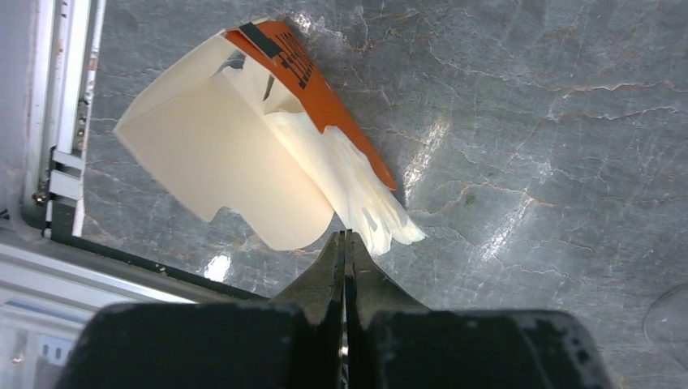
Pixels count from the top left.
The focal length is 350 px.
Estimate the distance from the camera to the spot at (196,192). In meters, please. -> 0.147 m
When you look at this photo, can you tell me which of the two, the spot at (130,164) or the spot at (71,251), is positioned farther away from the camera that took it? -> the spot at (71,251)
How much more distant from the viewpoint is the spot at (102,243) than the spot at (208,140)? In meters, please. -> 0.113 m
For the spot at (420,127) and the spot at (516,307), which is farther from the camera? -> the spot at (516,307)
